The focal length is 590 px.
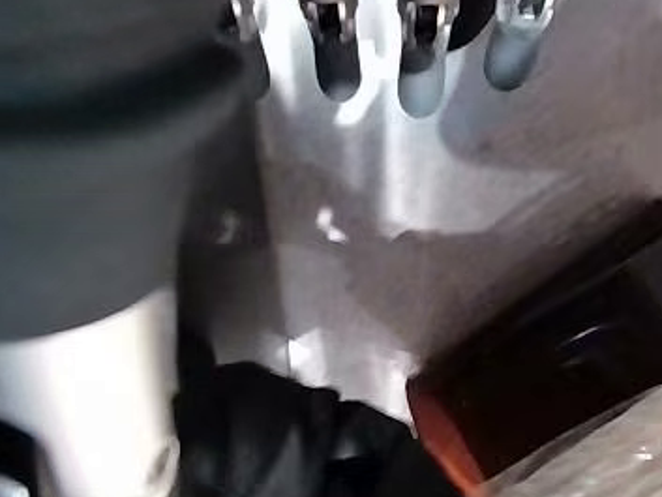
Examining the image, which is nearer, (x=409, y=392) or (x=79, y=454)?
(x=79, y=454)

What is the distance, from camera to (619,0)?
0.48m

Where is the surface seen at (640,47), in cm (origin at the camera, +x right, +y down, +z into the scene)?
(26.0, -16.9, 49.1)

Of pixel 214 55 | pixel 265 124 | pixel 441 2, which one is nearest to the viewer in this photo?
pixel 214 55

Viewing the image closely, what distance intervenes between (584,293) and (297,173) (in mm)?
280

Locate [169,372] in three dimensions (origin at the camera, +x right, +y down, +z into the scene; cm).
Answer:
(-2.6, 2.0, 9.5)

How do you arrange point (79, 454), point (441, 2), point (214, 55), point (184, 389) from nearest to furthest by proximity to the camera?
point (214, 55)
point (79, 454)
point (441, 2)
point (184, 389)

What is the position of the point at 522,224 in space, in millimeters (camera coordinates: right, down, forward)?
(175, -22, 536)

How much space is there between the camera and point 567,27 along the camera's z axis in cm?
48.9

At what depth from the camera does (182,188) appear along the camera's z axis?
73mm

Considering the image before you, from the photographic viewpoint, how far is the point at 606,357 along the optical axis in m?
0.49

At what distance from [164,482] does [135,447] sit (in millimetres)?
14

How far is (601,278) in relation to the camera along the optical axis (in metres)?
0.53

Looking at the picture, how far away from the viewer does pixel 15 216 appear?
0.06m

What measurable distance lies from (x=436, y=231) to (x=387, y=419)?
0.30 meters

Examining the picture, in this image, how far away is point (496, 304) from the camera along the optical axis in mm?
571

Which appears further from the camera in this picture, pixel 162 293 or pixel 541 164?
pixel 541 164

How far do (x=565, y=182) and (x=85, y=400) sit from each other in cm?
51.0

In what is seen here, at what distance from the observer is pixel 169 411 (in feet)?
0.33

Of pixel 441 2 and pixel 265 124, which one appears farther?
pixel 265 124

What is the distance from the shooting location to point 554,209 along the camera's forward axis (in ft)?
1.75

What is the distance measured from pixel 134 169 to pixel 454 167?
1.533 feet

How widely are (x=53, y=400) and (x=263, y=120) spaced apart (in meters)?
0.42
